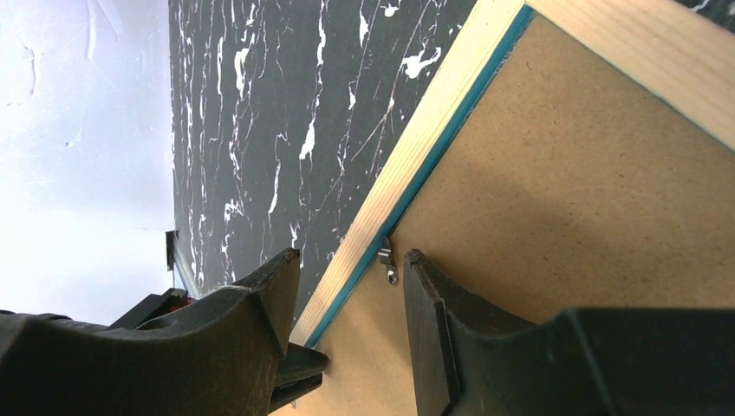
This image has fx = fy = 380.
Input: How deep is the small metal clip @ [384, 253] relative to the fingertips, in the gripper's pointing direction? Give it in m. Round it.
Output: 0.01 m
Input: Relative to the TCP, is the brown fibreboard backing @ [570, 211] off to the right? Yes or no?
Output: yes
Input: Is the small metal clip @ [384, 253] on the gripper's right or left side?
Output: right
